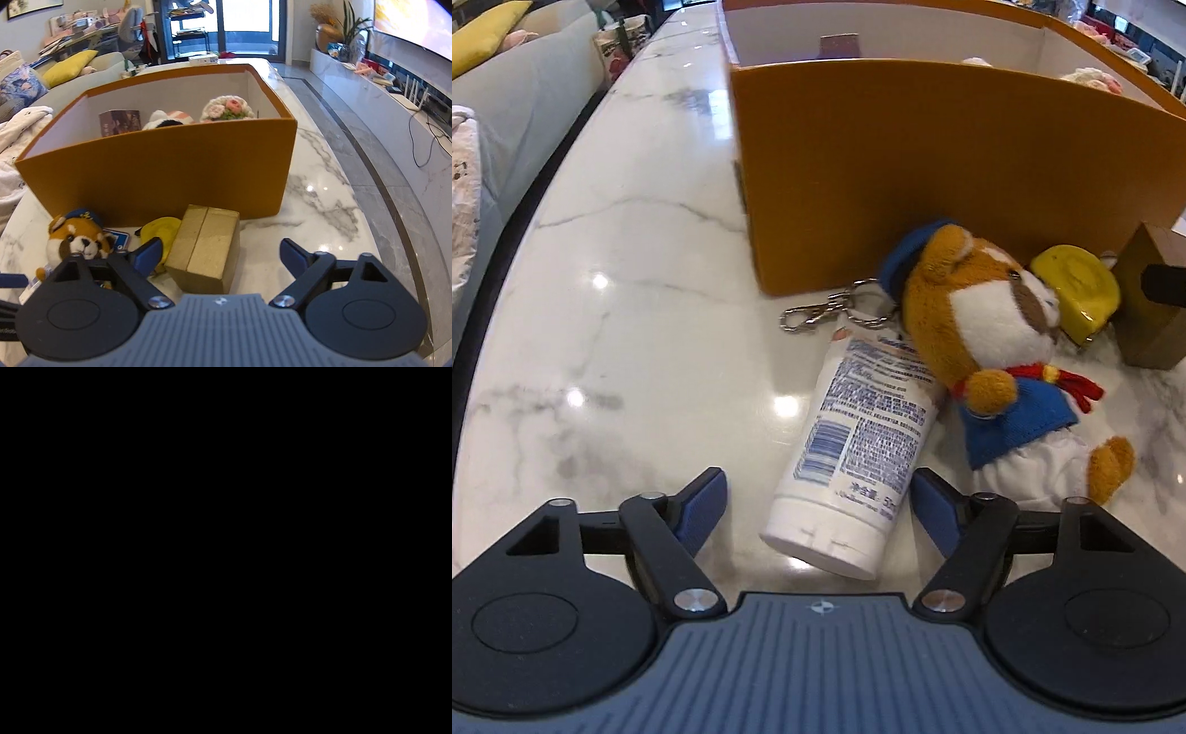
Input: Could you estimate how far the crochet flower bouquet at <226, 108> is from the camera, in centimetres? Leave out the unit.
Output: 21.1
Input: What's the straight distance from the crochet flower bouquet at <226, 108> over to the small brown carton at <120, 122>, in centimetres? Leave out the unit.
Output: 17.3
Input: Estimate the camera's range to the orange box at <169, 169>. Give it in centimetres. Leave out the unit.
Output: 17.1
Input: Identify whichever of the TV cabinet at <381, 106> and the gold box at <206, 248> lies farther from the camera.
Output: TV cabinet
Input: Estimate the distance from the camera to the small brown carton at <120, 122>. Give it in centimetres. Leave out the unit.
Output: 28.1
